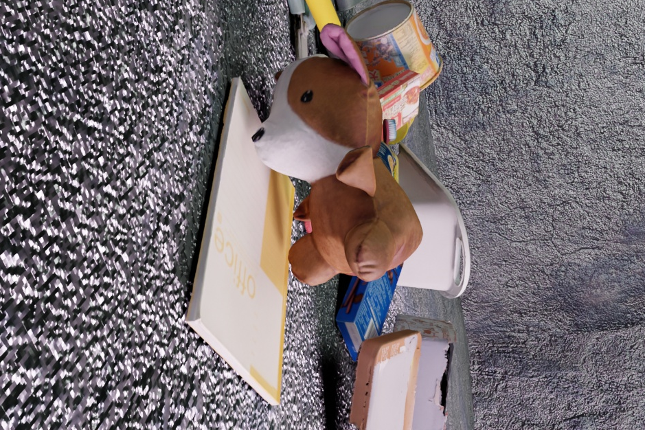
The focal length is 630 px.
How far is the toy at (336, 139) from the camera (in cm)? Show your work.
Edges: (321, 30), (399, 266)
Actual size ≈ 20.3 cm
Apparent size = √((399 − 321)² + (266 − 30)²) = 249 px
Depth = focal length × actual size / apparent size = 630 × 20.3 / 249 = 51.4 cm
